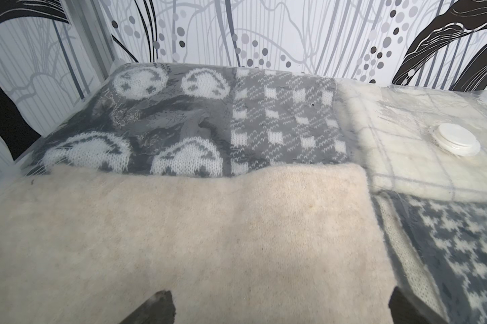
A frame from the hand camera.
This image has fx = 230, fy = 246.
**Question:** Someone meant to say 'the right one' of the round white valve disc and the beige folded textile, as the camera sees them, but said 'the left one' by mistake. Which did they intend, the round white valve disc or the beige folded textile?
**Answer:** the round white valve disc

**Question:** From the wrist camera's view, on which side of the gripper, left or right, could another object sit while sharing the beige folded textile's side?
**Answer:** left

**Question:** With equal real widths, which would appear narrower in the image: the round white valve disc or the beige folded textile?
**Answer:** the round white valve disc

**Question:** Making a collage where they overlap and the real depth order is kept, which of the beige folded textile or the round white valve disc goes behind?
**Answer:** the round white valve disc

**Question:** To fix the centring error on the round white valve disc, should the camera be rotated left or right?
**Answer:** right

